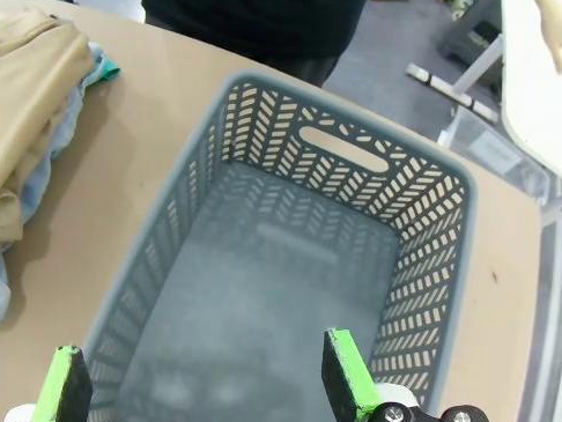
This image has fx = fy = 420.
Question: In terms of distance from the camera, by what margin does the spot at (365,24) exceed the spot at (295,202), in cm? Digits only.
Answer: 140.5

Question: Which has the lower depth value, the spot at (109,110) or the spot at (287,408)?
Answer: spot at (287,408)

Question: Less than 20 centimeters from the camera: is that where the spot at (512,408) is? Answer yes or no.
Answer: no

